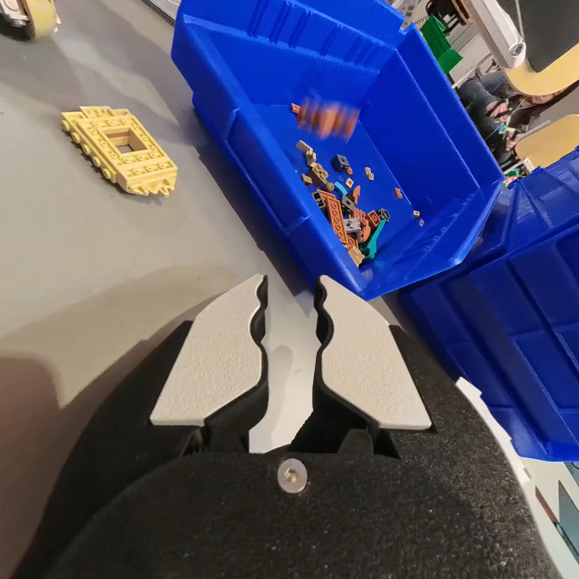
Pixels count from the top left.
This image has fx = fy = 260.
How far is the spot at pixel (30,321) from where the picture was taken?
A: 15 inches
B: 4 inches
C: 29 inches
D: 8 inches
B

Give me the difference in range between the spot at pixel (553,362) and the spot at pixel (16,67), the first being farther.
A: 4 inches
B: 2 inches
B

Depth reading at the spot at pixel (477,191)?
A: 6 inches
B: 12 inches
B

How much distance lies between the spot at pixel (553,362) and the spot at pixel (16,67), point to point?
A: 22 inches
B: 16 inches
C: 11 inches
B

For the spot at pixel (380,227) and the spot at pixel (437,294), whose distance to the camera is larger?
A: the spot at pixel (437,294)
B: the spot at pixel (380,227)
B

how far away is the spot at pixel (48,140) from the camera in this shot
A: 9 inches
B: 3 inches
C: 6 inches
C

